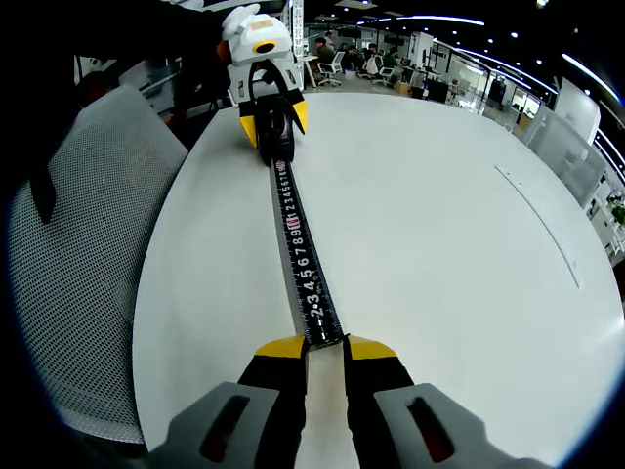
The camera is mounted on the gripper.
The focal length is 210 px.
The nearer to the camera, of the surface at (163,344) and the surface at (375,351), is the surface at (375,351).
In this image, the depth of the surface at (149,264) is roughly 6.4 inches.
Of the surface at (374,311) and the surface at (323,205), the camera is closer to the surface at (374,311).
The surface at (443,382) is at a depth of 4.1 inches.
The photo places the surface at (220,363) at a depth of 4.5 inches.
